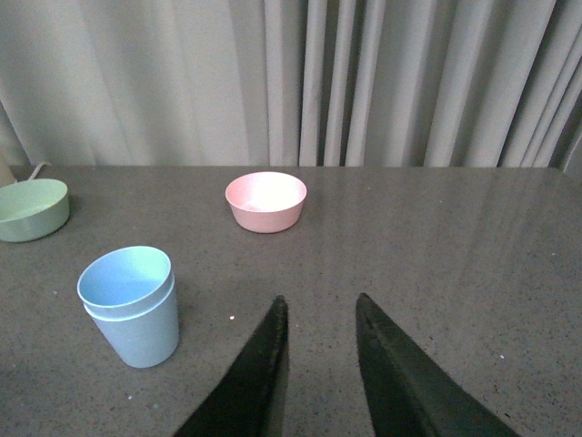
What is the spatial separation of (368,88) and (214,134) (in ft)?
0.970

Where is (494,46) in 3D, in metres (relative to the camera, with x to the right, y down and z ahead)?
(0.337, -0.292, 0.596)

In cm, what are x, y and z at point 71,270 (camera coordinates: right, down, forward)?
(-27.9, 6.1, 45.6)

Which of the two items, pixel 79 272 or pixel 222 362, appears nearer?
pixel 222 362

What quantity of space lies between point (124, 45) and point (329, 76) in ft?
1.147

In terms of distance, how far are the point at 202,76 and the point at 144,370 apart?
485 millimetres

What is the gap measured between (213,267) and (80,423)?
213mm

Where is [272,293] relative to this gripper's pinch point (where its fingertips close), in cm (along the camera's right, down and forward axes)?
(-3.0, 6.0, 32.2)

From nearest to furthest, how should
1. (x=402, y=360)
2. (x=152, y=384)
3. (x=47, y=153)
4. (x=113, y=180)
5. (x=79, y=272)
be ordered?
(x=402, y=360) → (x=152, y=384) → (x=79, y=272) → (x=113, y=180) → (x=47, y=153)

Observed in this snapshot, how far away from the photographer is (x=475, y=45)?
22.49 inches

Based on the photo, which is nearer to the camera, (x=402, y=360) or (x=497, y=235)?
(x=402, y=360)

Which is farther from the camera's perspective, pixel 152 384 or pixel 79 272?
pixel 79 272

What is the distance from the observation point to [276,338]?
0.079m

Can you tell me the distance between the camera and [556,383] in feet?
1.074

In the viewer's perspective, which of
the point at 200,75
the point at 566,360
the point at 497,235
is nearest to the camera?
the point at 566,360

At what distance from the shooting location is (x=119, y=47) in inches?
23.66

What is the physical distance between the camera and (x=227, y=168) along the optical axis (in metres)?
0.707

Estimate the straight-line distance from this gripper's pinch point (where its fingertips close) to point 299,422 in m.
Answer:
0.245

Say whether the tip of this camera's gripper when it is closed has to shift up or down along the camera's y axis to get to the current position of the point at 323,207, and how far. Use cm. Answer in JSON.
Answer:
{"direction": "up", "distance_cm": 4.8}

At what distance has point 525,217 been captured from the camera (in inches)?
22.17

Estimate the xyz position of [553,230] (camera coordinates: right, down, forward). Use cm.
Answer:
(38.9, 1.2, 53.2)

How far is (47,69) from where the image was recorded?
63.5 cm

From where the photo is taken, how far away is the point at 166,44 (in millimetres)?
602

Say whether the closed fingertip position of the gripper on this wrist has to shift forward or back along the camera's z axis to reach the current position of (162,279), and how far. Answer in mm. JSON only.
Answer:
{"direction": "forward", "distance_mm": 250}

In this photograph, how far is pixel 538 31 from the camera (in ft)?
1.801

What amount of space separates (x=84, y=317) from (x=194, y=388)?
0.162m

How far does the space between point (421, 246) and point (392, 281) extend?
0.300 ft
